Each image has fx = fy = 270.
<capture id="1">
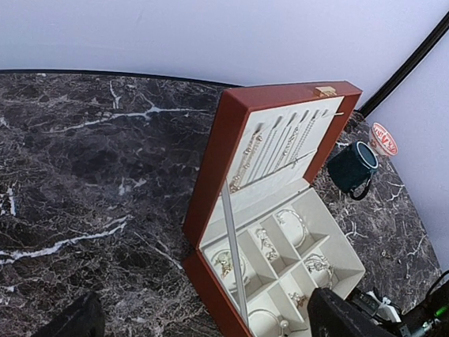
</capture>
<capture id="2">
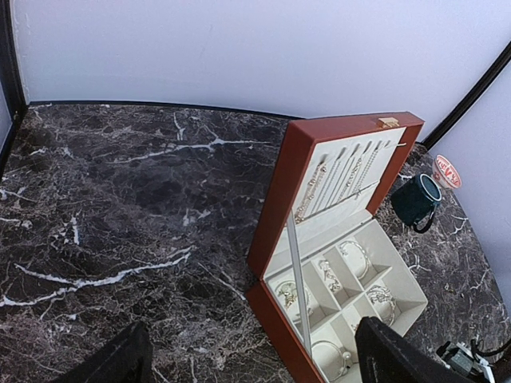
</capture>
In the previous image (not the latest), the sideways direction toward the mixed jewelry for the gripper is right.
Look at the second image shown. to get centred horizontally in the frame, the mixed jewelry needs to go left.
